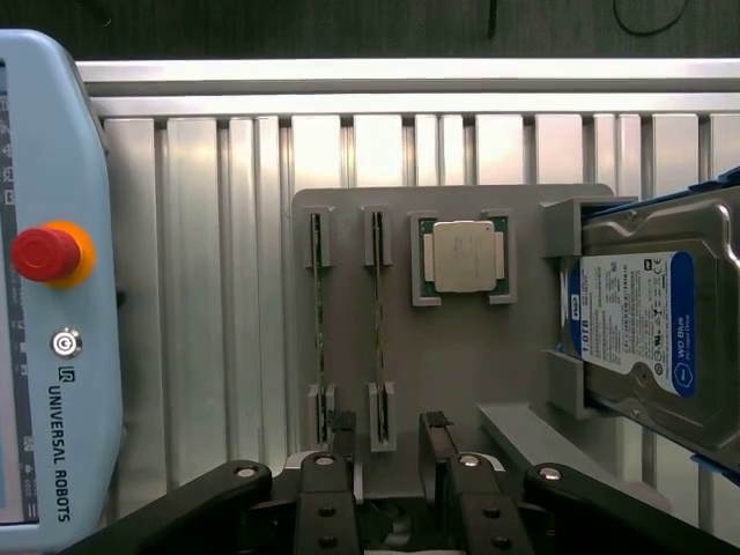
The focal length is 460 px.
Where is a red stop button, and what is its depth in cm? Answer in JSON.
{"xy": [44, 253], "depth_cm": 23.1}
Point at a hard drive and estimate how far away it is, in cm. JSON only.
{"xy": [653, 282], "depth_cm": 19.8}
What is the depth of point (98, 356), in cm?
25.5
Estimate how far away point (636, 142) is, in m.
0.301
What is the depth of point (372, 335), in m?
0.289
